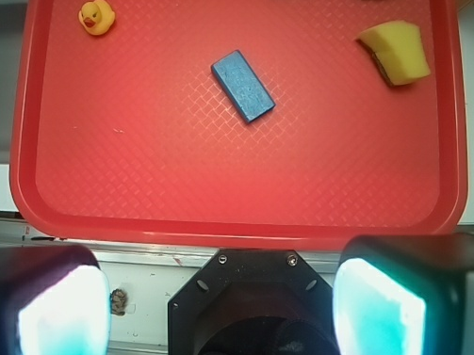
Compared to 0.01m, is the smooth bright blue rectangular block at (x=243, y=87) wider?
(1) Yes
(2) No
1

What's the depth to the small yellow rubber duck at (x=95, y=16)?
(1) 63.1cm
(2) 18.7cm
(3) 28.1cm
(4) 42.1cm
3

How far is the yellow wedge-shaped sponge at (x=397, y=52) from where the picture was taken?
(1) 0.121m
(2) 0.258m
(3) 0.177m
2

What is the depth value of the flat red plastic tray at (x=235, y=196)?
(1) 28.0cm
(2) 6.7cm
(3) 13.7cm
1

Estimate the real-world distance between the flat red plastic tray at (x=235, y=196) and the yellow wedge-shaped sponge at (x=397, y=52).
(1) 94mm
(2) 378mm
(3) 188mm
3

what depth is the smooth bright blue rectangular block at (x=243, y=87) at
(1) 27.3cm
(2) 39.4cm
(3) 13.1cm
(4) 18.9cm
1

